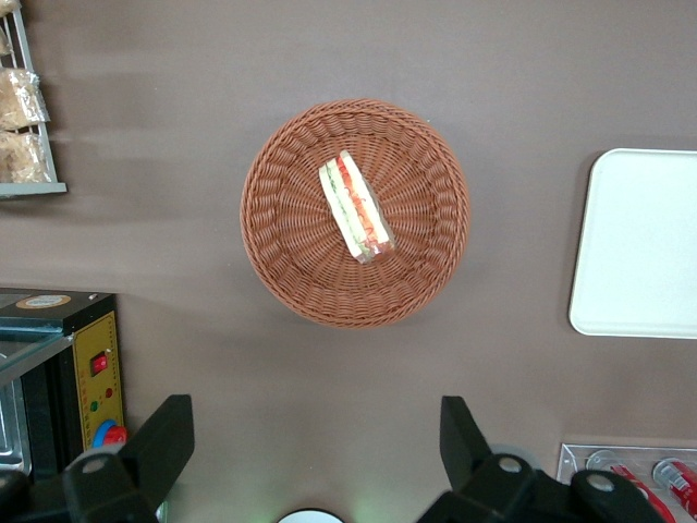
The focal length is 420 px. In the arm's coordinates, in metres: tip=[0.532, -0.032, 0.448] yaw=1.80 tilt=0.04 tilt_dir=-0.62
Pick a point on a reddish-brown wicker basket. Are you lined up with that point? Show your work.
Reddish-brown wicker basket: pixel (301, 258)
Going straight down, the gripper lands at: (349, 245)
Offset right in the picture ≈ -0.068 m
Offset up in the picture ≈ -0.019 m
Picture right, in the arm's axes = (cos(yaw), sin(yaw)) = (cos(1.80), sin(1.80)) = (-0.227, 0.974)
Picture up, in the arm's axes = (-sin(yaw), cos(yaw)) = (-0.974, -0.227)
Move = offset right * picture right + offset up * picture up = -0.068 * (-0.227, 0.974) + (-0.019) * (-0.974, -0.227) = (0.034, -0.062) m
New position = tip + move = (0.532, -0.032) + (0.034, -0.062) = (0.566, -0.094) m
Length of the move = sqrt(0.034^2 + (-0.062)^2) = 0.071 m
Lined up (within 0.02 m)? 0.071 >= 0.02, so no
